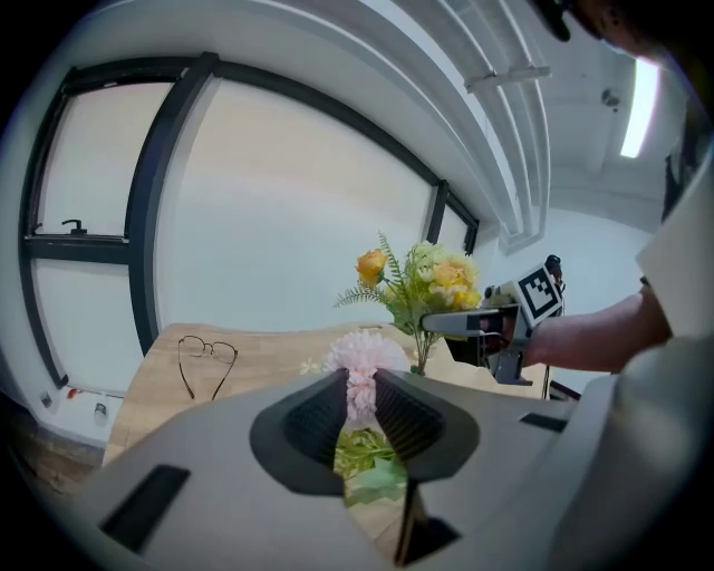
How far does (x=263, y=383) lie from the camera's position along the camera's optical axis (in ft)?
0.939

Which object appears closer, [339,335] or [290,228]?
[339,335]

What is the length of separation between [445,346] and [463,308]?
22.00 inches

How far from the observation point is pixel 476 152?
910 millimetres

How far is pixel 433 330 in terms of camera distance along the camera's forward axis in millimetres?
216

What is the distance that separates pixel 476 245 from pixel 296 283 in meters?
2.006

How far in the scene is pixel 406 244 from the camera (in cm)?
124.0

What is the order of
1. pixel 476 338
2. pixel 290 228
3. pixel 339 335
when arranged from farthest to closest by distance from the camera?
1. pixel 290 228
2. pixel 339 335
3. pixel 476 338

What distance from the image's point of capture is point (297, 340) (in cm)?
48.7

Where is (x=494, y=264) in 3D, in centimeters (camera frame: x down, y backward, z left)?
(-25.0, -165.7, -160.9)

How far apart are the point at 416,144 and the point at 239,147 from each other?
3.226 ft

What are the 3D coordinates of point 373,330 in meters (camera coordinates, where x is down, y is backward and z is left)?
(0.189, -0.694, -0.064)

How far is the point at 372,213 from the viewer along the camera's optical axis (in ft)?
3.249

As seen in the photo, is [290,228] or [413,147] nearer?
[290,228]

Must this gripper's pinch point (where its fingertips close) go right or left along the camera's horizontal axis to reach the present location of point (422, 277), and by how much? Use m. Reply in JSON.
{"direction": "right", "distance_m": 0.078}

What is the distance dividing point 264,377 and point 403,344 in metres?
0.480

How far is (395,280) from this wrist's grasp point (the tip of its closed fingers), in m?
0.136

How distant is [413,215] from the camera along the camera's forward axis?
119.2 cm

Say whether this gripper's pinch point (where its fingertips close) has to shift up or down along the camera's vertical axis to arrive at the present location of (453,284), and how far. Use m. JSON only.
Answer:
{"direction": "up", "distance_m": 0.055}

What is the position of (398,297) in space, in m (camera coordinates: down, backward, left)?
(0.016, -0.231, -0.057)

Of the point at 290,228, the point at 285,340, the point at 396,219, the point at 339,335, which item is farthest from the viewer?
the point at 396,219

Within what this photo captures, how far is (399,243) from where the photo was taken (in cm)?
119.5

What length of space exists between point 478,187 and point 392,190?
29.52 inches

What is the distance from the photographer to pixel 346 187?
851 mm

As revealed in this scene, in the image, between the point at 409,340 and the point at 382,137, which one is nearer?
the point at 409,340

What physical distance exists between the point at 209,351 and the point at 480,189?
179.7cm

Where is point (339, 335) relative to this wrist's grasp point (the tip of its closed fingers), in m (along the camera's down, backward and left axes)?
(0.127, -0.489, 0.075)
